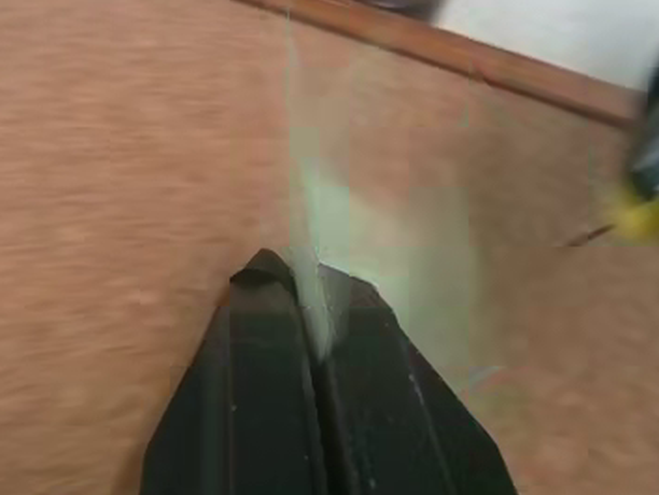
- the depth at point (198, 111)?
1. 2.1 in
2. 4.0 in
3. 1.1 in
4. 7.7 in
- 4.
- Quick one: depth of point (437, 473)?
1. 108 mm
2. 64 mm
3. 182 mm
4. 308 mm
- 2.
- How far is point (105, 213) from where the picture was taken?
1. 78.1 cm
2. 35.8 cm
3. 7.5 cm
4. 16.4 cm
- 4.
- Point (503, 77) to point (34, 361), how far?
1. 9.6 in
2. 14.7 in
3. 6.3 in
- 3.
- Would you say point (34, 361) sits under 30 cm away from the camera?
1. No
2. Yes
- 2.
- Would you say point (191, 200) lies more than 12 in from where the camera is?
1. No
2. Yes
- 1.
